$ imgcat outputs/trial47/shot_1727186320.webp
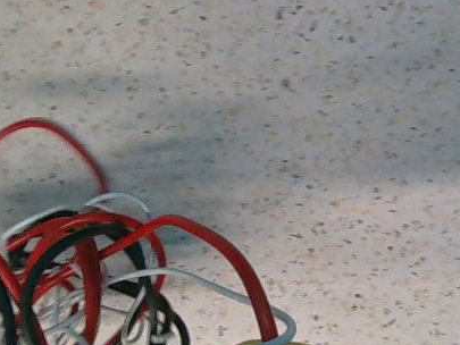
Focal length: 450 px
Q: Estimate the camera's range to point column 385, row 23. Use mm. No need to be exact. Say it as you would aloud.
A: One hundred ninety-five millimetres.
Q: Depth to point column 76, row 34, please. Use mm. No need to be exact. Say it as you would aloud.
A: Two hundred seventeen millimetres.
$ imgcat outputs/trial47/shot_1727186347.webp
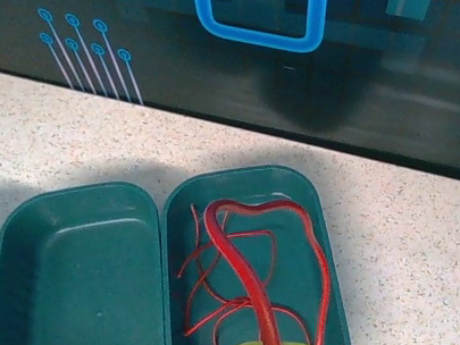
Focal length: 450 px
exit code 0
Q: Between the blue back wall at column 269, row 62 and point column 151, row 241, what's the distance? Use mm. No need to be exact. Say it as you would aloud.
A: Two hundred forty-two millimetres.
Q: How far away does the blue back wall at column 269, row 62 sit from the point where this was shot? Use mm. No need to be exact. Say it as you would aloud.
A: Four hundred ninety-two millimetres.
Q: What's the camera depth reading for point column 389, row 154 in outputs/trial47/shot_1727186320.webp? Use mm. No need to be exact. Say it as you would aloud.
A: One hundred ninety-two millimetres.
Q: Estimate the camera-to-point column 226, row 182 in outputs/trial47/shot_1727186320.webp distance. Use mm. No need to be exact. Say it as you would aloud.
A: Two hundred three millimetres.
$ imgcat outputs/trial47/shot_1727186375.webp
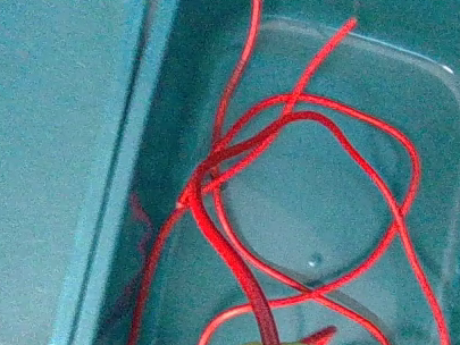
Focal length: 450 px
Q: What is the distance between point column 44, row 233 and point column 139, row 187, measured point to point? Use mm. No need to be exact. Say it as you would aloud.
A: Sixty-nine millimetres.
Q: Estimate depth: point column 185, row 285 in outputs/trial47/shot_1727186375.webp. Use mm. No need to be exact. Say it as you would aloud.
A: One hundred ninety-two millimetres.
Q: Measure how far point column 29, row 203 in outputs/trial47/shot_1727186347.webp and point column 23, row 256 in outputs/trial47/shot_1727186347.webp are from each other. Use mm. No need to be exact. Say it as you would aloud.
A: Fifty-eight millimetres.
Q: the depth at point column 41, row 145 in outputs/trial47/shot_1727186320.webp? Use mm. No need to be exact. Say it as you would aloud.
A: Two hundred seventeen millimetres.
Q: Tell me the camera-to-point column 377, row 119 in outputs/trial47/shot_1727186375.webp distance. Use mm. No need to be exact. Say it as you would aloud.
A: Two hundred five millimetres.
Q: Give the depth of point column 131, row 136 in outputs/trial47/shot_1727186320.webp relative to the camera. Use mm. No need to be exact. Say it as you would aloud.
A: Two hundred eleven millimetres.
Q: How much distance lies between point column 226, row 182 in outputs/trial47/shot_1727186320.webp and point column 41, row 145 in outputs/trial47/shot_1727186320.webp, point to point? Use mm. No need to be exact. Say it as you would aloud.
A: Eighty-nine millimetres.
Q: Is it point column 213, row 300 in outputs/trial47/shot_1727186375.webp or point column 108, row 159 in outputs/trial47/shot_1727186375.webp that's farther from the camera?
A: Point column 213, row 300 in outputs/trial47/shot_1727186375.webp.
